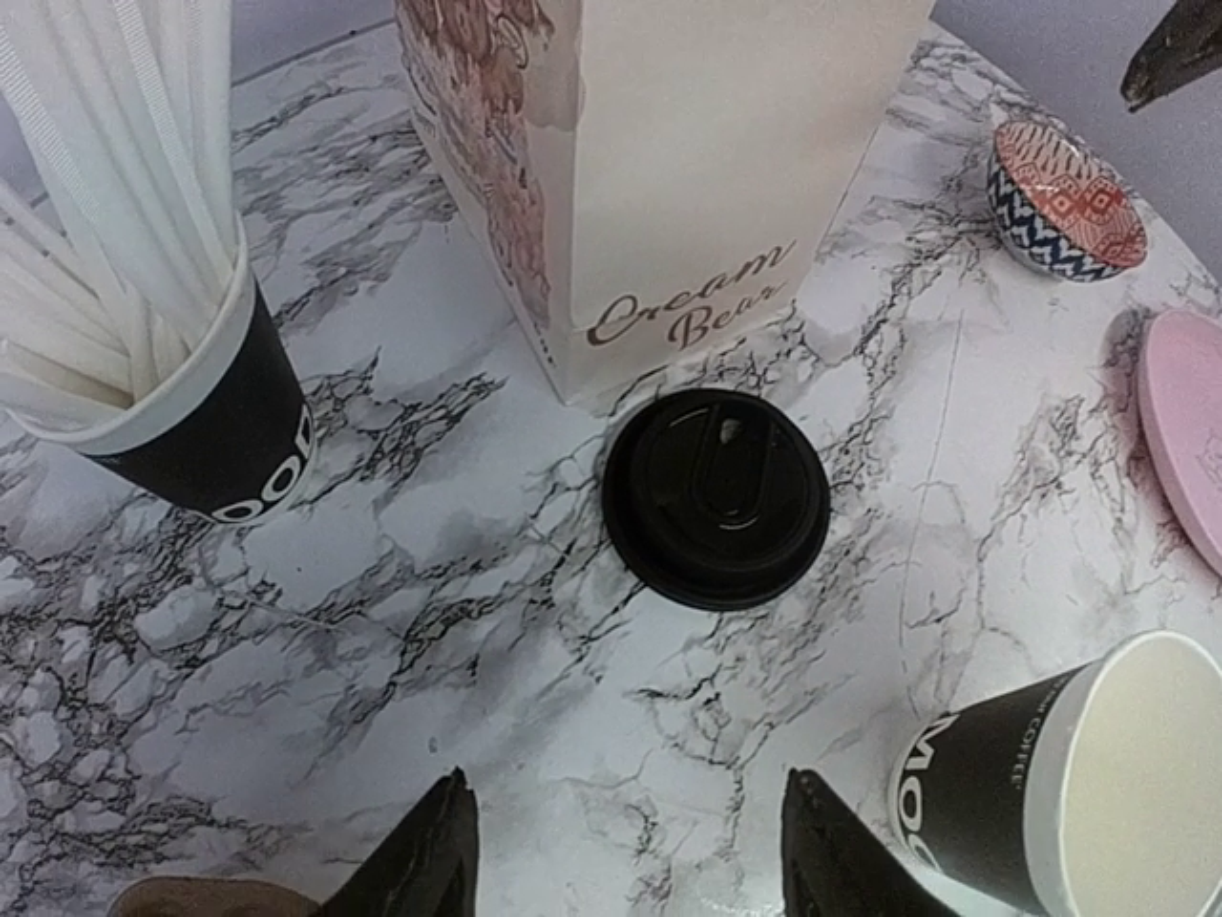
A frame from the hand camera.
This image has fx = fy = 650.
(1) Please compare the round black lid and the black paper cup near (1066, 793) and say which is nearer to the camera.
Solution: The black paper cup is in front.
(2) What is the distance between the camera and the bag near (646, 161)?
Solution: That's 15.2 centimetres.
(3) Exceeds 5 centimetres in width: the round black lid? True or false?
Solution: True.
